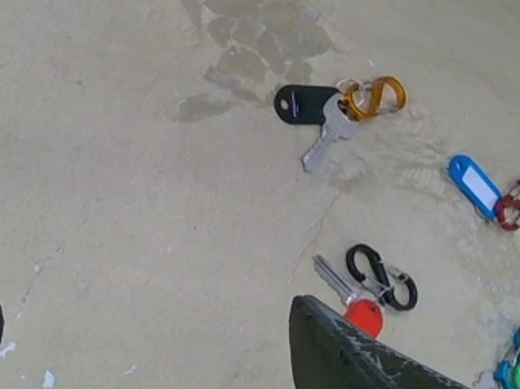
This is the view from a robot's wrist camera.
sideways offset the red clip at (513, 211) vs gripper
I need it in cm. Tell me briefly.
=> About 22.9 cm to the right.
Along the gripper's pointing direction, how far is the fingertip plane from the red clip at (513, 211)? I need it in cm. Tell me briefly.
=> 17.8 cm ahead.
